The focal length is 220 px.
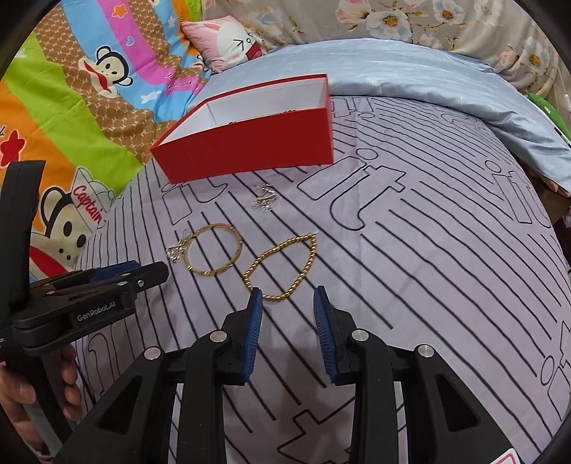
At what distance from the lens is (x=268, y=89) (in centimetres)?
31.3

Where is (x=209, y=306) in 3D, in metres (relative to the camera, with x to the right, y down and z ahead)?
(-0.060, 0.052, 0.160)

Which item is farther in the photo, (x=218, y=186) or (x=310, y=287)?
(x=218, y=186)

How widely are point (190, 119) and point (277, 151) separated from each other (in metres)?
0.20

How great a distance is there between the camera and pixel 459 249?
0.447 feet

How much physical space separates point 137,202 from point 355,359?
34.5 centimetres

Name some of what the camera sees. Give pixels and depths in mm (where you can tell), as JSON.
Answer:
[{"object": "bangle", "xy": [214, 253]}, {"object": "gold bead bracelet", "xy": [282, 266]}, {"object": "light blue quilt", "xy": [410, 71], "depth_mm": 356}, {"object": "pink pillow", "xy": [228, 43]}]

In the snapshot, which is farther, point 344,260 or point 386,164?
point 386,164

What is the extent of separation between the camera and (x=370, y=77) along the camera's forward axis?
0.32 meters

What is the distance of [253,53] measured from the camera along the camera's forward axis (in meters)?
0.79

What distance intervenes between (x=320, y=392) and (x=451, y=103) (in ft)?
1.59

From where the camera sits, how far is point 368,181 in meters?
0.20

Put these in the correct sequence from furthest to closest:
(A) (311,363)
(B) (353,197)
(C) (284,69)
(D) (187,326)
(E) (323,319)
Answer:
(C) (284,69) > (B) (353,197) > (D) (187,326) > (A) (311,363) > (E) (323,319)

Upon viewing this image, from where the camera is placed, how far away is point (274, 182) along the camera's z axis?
0.745ft

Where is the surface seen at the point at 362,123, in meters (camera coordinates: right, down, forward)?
(0.108, -0.166, 0.271)

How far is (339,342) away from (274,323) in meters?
0.08

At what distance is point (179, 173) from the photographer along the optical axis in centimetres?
26.4

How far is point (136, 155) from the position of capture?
401mm
